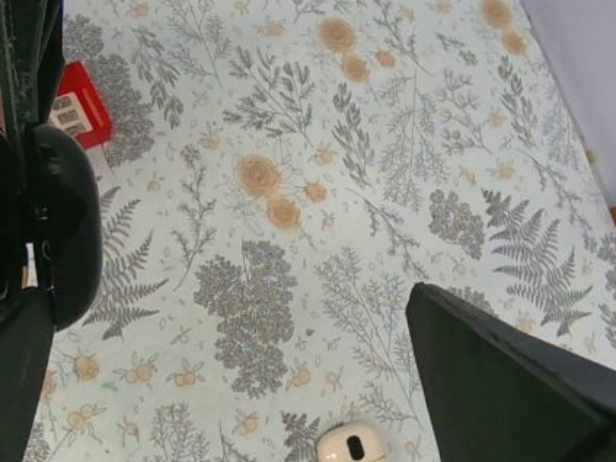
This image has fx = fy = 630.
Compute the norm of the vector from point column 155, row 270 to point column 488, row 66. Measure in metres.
0.425
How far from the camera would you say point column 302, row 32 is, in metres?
0.628
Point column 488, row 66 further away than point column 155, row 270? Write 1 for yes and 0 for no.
1
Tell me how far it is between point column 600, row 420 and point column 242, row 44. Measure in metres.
0.569
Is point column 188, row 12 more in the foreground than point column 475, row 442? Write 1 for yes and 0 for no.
0
